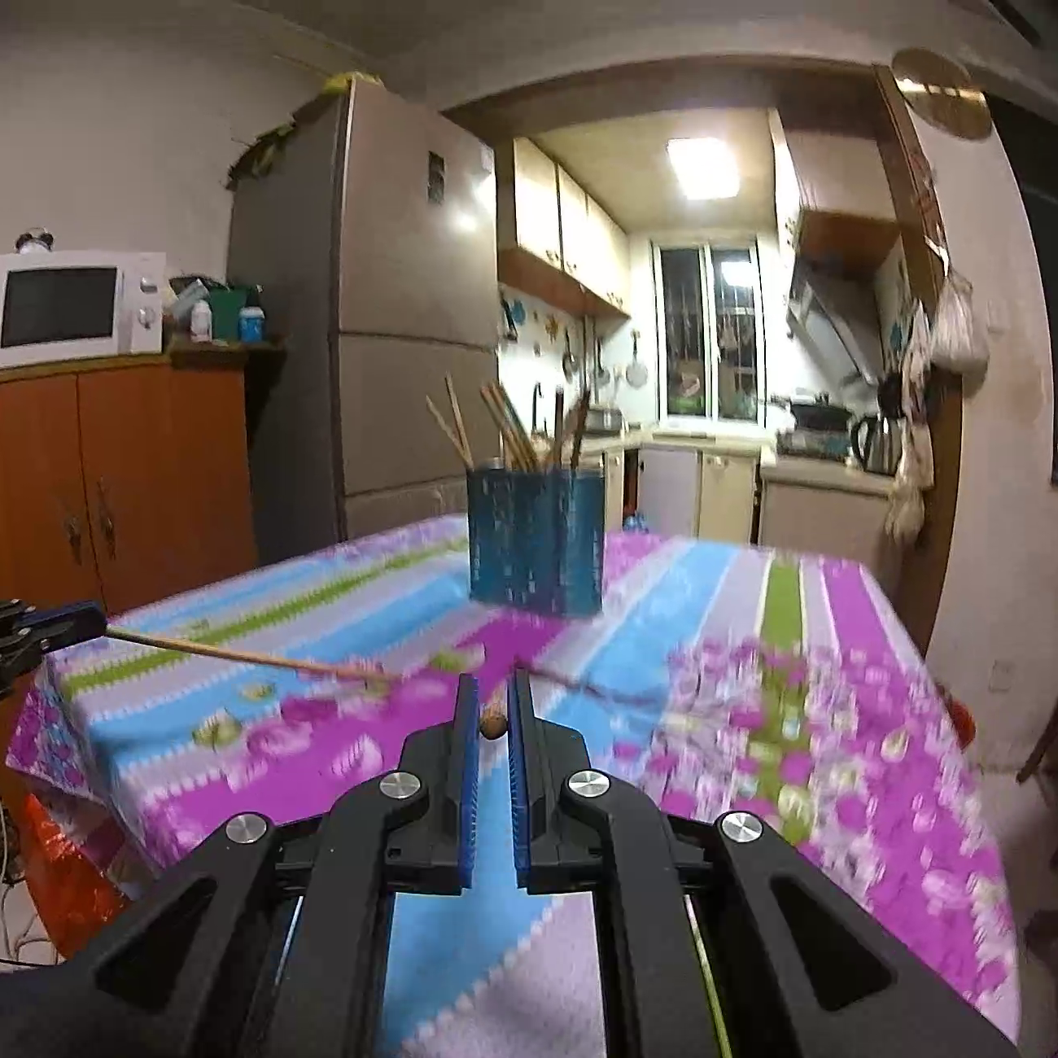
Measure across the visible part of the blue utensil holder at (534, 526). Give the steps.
Actual size ~ 13.6 cm
Opposite edges: (469, 540), (603, 543)
Size in the image = sqrt((603 - 469)**2 + (543 - 540)**2) = 134 px
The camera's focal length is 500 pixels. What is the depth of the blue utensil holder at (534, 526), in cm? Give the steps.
Distance = focal length * actual size / size in the image = 500 * 13.6 / 134 = 50.7 cm
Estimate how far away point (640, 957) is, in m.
0.043
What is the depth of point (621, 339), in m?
3.225
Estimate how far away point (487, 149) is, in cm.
113.1
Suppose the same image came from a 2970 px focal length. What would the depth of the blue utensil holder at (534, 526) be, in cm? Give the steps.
Distance = focal length * actual size / size in the image = 2970 * 13.6 / 134 = 301.4 cm
